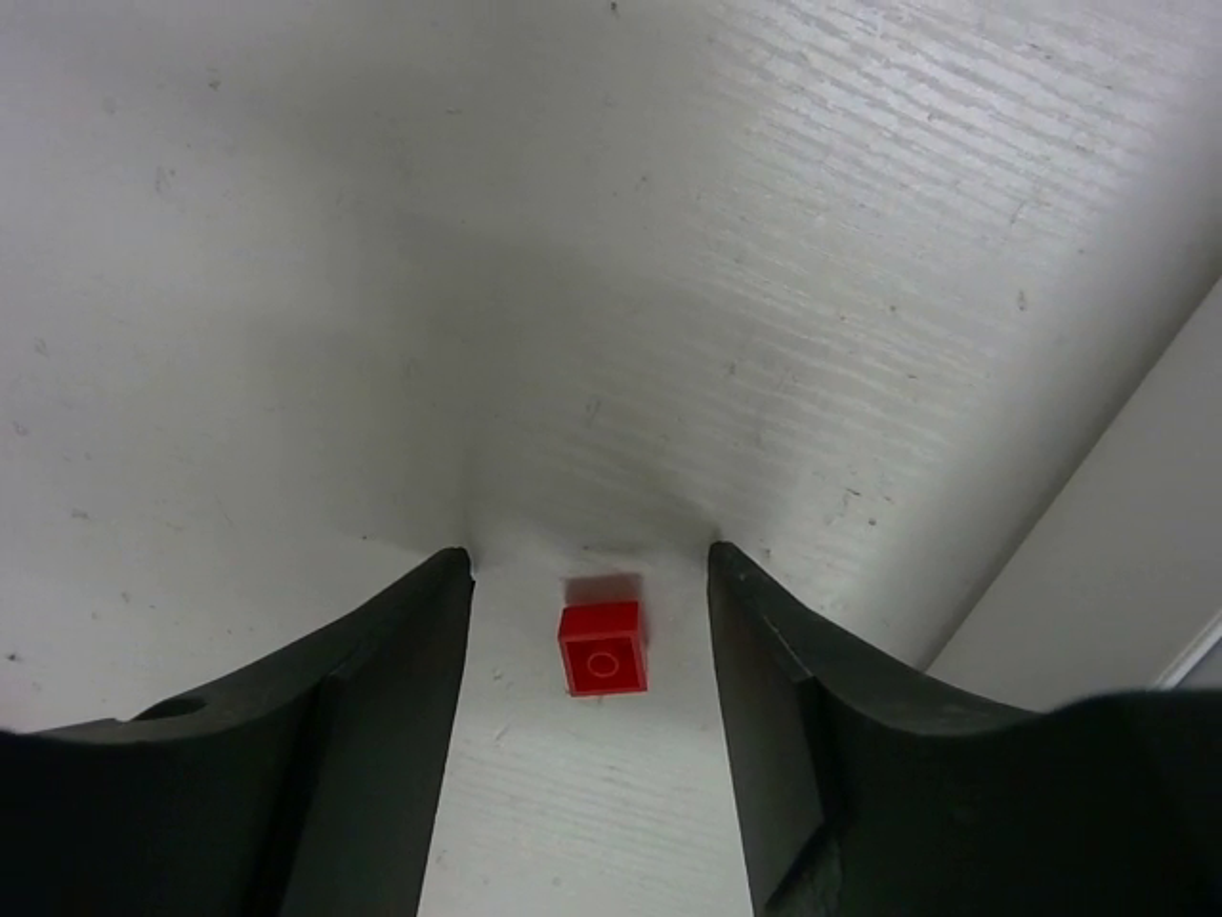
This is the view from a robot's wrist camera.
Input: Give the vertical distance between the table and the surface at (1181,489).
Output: ~2.3 centimetres
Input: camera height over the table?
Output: ~12.8 centimetres
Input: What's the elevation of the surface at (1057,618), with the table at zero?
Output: ~2.0 centimetres
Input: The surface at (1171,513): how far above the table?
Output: ~2.5 centimetres
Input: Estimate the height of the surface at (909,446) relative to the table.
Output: ~0.0 centimetres
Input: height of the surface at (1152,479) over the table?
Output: ~1.7 centimetres
